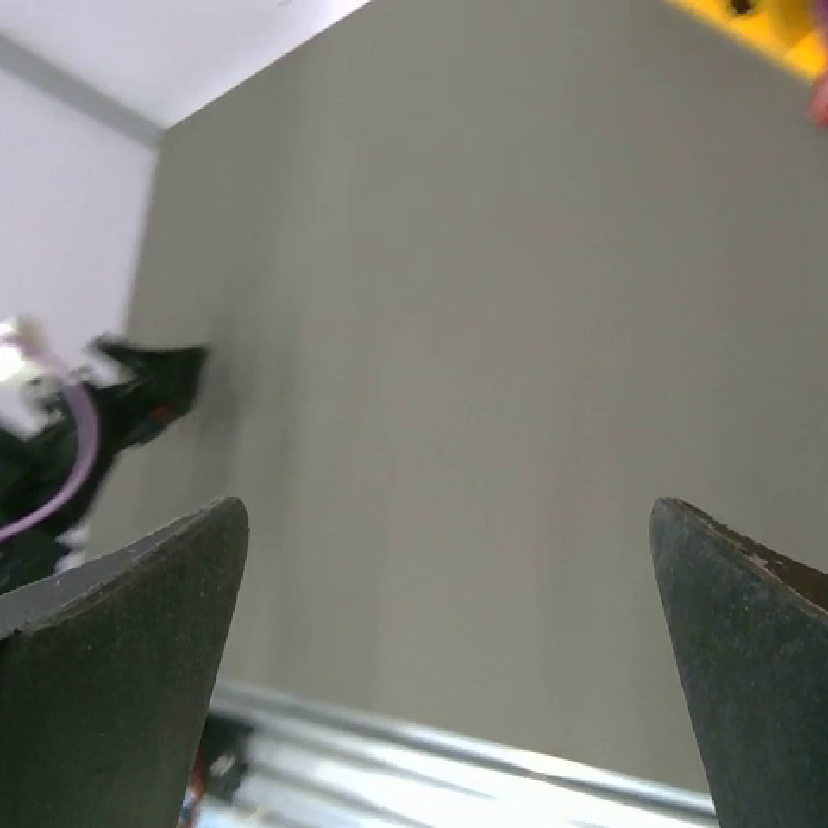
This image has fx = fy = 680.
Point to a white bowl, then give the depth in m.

No white bowl in view, so I can't say.

Looking at the image, how far left or right of the fingertips is the metal rail at column 428, row 751?

Left: 0.020 metres.

